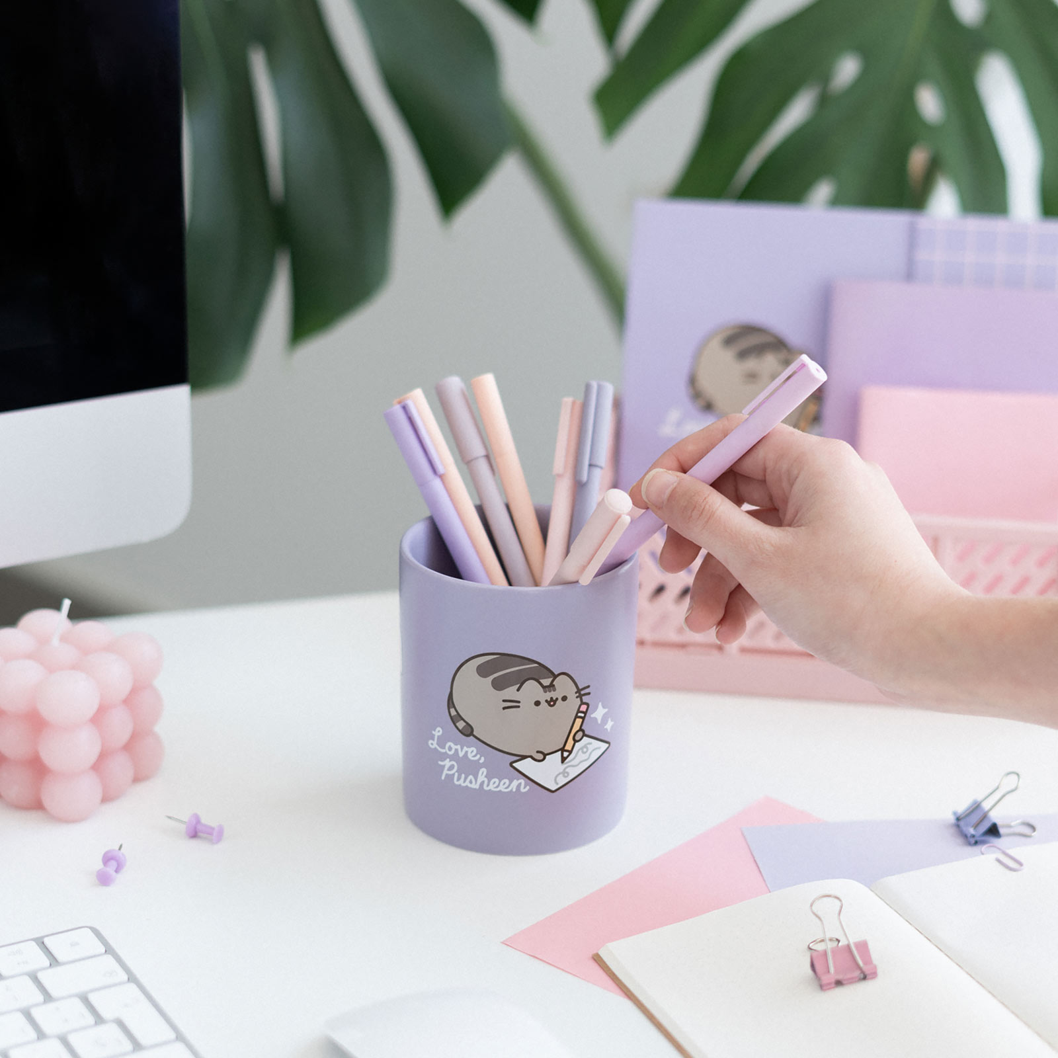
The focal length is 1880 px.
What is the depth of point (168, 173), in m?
0.72
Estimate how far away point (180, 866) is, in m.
0.66
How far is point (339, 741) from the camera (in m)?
0.75
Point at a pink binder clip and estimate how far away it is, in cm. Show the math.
Position in the image: (838, 953)
Edges: (816, 897), (852, 984)
Span in the image = √((852 - 816)² + (984 - 897)²) = 94 px
True span ≈ 2.9 cm
Distance from the camera = focal length · true span / span in the image = 1880 · 2.9 / 94 = 58.0 cm
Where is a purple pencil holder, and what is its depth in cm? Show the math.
Position in the image: (514, 705)
Edges: (432, 521), (539, 851)
Span in the image = √((539 - 432)² + (851 - 521)²) = 347 px
True span ≈ 12.0 cm
Distance from the camera = focal length · true span / span in the image = 1880 · 12.0 / 347 = 65.0 cm
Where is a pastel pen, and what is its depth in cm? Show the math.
Position in the image: (733, 444)
Edges: (602, 569), (818, 364)
Span in the image = √((818 - 602)² + (569 - 364)²) = 298 px
True span ≈ 10.2 cm
Distance from the camera = focal length · true span / span in the image = 1880 · 10.2 / 298 = 64.3 cm
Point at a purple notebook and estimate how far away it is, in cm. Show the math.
Position in the image: (732, 305)
Edges: (622, 398), (883, 209)
Span in the image = √((883 - 622)² + (398 - 209)²) = 322 px
True span ≈ 14.0 cm
Distance from the camera = focal length · true span / span in the image = 1880 · 14.0 / 322 = 81.7 cm
